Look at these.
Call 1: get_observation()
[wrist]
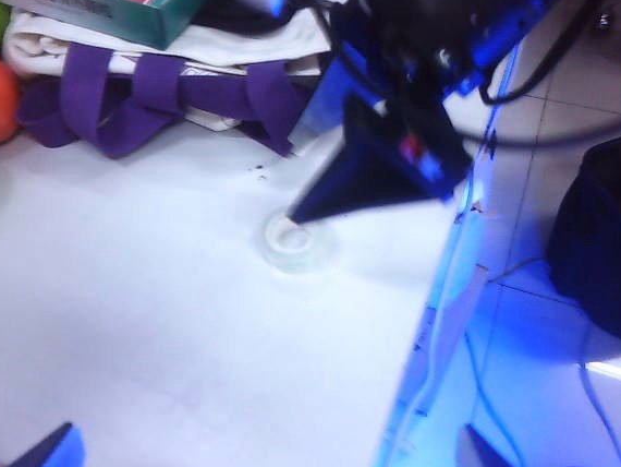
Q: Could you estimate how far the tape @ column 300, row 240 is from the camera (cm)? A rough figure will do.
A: Roughly 35 cm from the viewpoint.
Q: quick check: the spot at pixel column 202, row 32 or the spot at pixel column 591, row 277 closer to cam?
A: the spot at pixel column 202, row 32
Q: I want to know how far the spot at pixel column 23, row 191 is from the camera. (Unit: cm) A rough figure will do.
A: It's 40 cm away.
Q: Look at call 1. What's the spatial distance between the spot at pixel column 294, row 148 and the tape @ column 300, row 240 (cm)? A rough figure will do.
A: Roughly 9 cm in a straight line.
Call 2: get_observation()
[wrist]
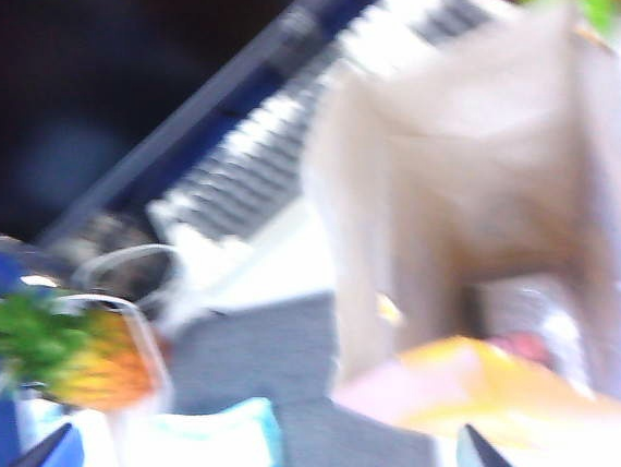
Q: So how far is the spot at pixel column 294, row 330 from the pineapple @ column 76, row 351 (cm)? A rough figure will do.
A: My estimate is 20 cm.
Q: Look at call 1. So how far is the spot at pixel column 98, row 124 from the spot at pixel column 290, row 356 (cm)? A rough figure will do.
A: roughly 23 cm
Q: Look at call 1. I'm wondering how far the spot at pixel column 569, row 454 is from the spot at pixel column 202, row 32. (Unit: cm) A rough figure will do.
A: Looks like 100 cm.
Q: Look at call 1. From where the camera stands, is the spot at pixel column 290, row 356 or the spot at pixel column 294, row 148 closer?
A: The spot at pixel column 290, row 356 sits closer.
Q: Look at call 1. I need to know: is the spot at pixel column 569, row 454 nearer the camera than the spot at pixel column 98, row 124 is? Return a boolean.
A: false
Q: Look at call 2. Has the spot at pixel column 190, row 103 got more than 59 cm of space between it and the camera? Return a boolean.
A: false
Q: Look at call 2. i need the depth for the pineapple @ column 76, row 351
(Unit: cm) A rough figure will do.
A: Estimated at 46 cm.
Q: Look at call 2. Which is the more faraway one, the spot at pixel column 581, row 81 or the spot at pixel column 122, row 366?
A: The more distant is the spot at pixel column 122, row 366.
